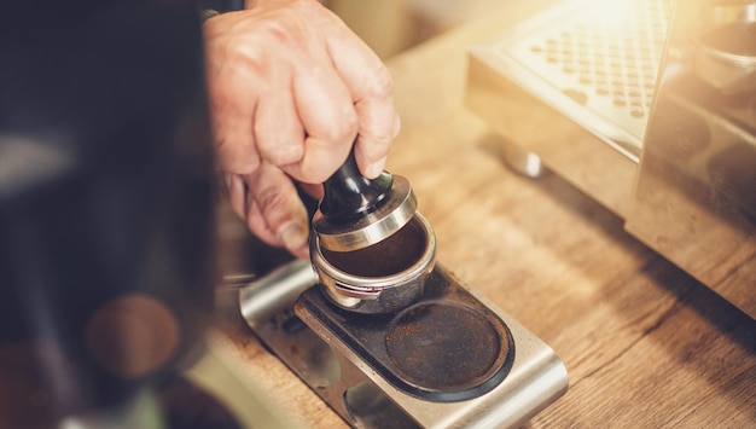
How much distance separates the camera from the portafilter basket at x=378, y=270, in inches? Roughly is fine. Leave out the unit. 30
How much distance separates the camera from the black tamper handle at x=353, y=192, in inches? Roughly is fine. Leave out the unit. 29
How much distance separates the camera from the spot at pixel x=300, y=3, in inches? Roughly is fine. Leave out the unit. 30
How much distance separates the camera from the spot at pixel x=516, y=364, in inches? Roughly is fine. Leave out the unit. 29
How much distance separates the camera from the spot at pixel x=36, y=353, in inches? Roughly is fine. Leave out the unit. 23
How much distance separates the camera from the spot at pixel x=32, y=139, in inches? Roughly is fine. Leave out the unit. 20
